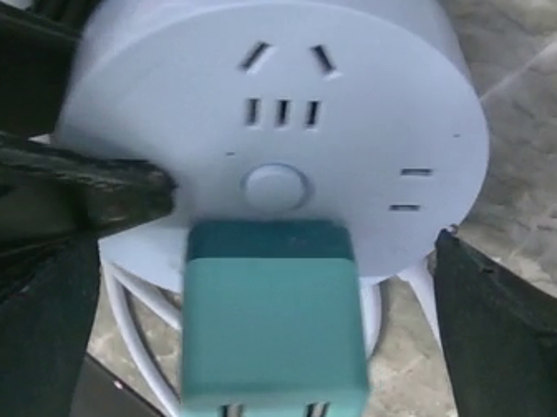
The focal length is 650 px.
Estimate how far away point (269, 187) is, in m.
0.149
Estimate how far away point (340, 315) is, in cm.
13.9
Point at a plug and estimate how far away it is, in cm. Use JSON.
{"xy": [276, 368], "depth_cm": 13.1}
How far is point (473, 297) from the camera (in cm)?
11.2
